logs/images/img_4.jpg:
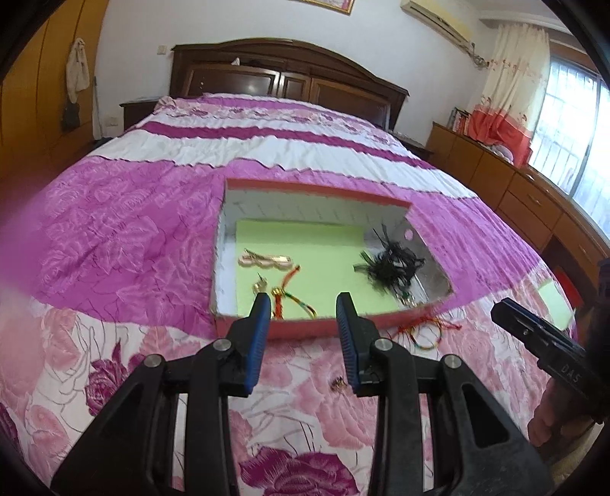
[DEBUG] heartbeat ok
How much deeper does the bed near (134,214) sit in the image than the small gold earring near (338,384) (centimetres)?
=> 9.2 centimeters
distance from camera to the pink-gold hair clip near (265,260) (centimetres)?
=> 28.1 centimeters
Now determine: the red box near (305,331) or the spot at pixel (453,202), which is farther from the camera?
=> the spot at pixel (453,202)
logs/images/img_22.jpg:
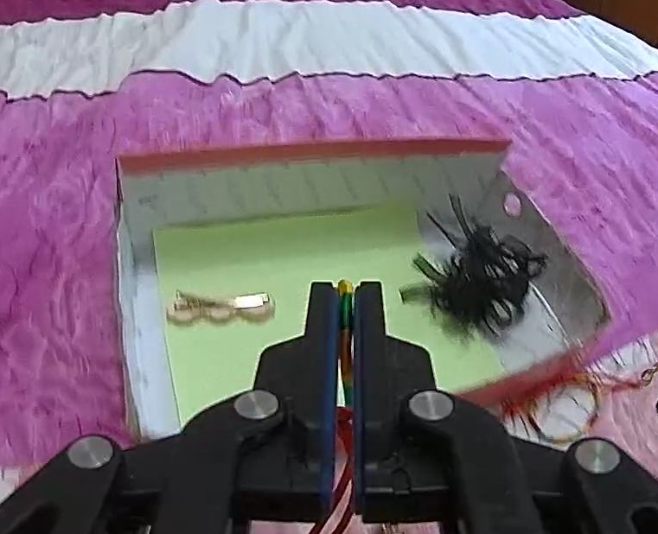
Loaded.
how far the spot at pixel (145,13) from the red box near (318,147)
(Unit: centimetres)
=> 53.5 centimeters
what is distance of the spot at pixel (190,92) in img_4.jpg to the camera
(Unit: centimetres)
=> 136.2 centimeters
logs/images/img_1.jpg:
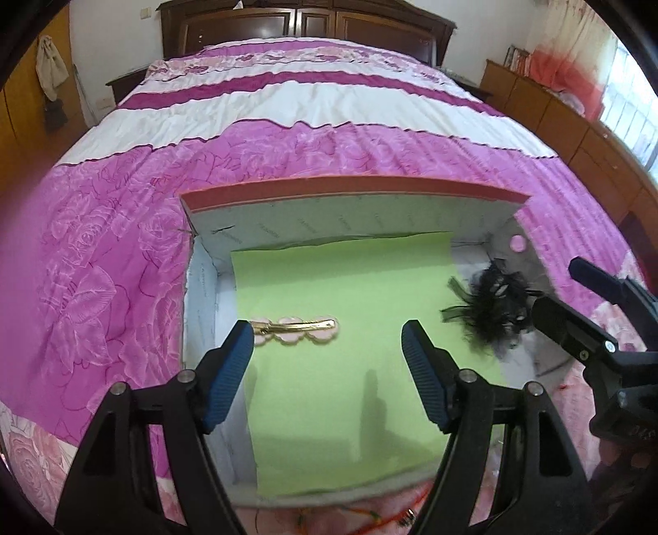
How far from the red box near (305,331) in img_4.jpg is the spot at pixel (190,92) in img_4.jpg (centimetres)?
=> 188.7 centimeters
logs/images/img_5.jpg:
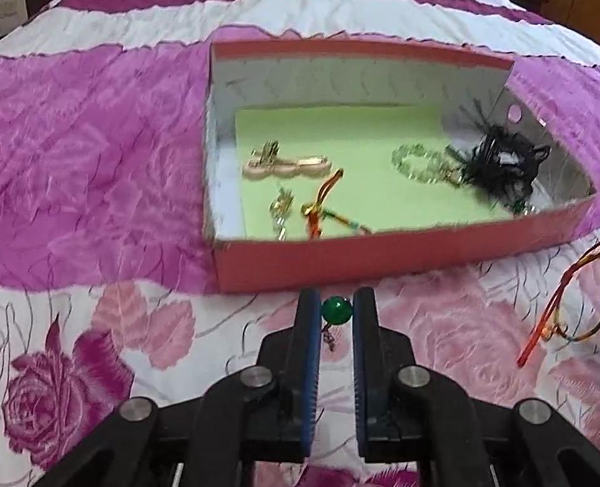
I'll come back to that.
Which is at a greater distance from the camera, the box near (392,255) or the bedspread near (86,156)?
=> the bedspread
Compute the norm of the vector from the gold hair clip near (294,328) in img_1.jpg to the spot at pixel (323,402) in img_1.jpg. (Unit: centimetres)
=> 5.3 centimeters
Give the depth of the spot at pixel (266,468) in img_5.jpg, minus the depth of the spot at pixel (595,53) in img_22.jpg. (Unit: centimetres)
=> -69.7 centimeters
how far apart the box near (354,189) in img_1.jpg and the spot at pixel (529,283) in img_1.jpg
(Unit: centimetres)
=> 19.6 centimeters
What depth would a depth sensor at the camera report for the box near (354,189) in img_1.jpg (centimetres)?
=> 14.5 centimeters
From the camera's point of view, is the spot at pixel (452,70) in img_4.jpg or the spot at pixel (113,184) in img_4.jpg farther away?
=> the spot at pixel (452,70) in img_4.jpg
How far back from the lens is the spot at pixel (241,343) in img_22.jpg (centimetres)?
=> 31.2 centimeters
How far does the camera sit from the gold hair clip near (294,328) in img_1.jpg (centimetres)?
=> 16.3 centimeters
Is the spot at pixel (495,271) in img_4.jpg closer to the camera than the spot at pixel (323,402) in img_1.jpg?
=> nope
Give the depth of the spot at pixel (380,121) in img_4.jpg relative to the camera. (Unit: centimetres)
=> 178.0 centimeters
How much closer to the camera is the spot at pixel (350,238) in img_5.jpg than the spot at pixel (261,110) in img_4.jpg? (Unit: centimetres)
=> 98.6 centimeters
